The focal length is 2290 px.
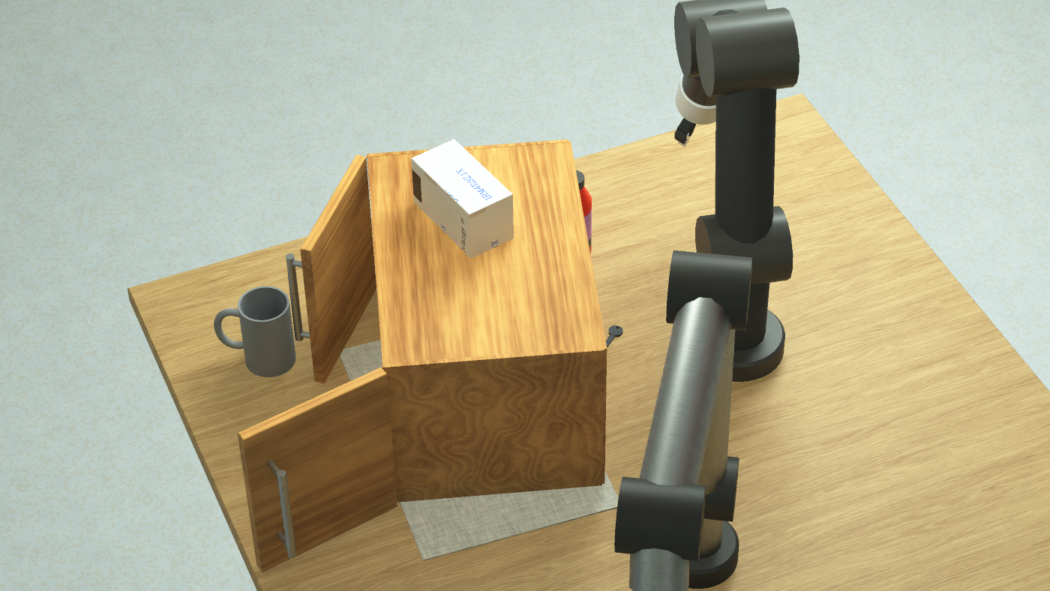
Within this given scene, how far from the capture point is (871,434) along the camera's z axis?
116.01 inches

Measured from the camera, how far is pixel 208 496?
156.56 inches

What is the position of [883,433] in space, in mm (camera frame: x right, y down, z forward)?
(462, 177, 2948)

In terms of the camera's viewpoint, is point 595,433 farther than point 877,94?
No

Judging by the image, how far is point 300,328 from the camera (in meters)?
3.000

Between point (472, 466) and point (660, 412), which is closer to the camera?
point (660, 412)

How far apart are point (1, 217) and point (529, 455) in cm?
200.3

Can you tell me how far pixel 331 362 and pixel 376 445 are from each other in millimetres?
285

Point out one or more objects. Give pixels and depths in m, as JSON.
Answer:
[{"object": "box", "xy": [463, 198], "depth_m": 2.808}]

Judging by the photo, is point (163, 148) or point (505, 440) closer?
point (505, 440)

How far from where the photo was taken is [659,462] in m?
2.287

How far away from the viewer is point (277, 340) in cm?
299.4

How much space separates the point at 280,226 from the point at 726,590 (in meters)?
1.924

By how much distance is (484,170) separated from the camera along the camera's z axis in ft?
9.336

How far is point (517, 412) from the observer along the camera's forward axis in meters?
2.779

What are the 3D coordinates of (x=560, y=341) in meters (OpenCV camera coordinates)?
(0.043, 0.055, 2.732)

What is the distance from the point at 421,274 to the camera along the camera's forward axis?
2819mm

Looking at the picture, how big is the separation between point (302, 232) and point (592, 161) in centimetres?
124.5
